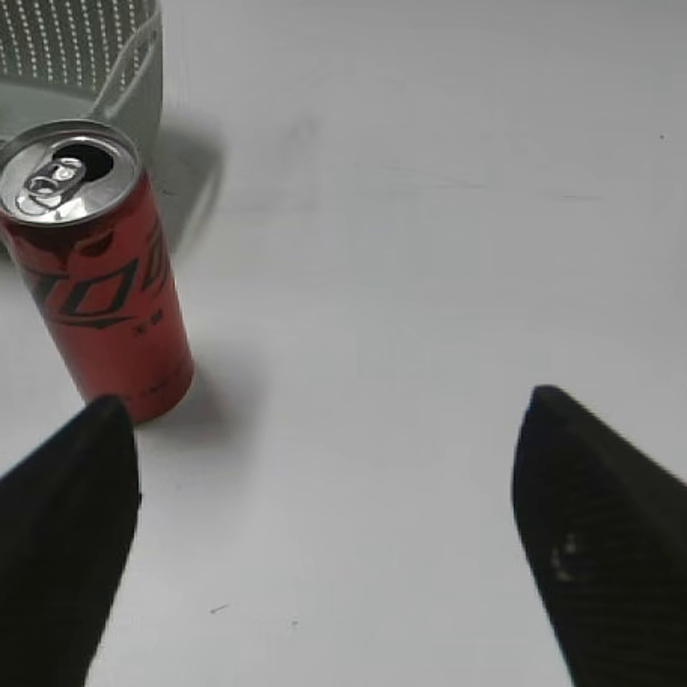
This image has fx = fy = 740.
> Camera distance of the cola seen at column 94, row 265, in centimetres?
Roughly 26.3 centimetres.
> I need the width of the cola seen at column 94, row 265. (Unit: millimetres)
53 millimetres wide.
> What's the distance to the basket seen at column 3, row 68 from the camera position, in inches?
I'd say 19.4 inches.
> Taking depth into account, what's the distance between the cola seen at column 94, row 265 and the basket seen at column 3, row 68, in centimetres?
It comes to 30.2 centimetres.
